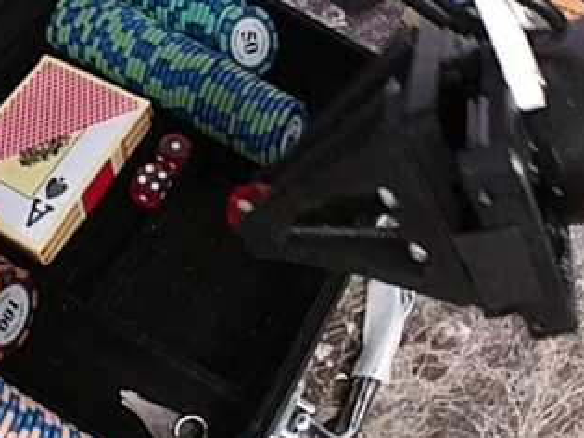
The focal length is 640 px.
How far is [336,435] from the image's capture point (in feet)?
0.892

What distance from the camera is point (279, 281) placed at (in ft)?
0.996

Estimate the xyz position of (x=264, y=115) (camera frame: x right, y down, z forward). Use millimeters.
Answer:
(-13, -48, 297)

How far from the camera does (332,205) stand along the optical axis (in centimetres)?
18.4

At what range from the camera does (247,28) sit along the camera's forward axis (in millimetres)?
334

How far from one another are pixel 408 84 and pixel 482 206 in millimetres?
36

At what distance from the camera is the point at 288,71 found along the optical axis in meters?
0.353

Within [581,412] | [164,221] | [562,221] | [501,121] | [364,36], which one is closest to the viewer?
[501,121]

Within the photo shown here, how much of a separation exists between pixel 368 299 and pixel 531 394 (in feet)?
0.355

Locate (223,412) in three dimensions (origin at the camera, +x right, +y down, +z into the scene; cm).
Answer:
(-2.9, 8.2, 26.2)

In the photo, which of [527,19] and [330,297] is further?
[330,297]

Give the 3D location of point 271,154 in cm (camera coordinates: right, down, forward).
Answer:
(-1.0, -3.0, 30.1)

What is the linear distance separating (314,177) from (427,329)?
6.79 inches

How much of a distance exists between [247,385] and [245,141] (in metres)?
0.113

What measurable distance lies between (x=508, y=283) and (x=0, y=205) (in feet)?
0.694

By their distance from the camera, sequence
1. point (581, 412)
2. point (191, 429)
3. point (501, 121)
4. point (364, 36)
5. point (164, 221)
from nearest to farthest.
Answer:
point (501, 121)
point (191, 429)
point (164, 221)
point (581, 412)
point (364, 36)

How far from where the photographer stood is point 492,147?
0.128 m

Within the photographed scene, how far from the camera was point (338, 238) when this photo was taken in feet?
0.618

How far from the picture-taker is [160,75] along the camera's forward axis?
295mm

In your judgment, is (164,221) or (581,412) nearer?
(164,221)

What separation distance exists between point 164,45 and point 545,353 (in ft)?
0.860

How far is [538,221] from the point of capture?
0.135 m

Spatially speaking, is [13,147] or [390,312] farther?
[390,312]
